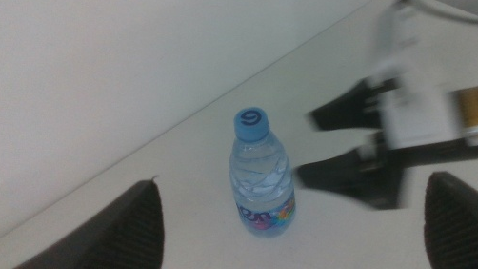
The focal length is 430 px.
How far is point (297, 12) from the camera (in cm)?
71.4
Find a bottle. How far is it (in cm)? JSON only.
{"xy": [260, 178], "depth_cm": 40.9}
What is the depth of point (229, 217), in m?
0.548
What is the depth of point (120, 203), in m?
0.102
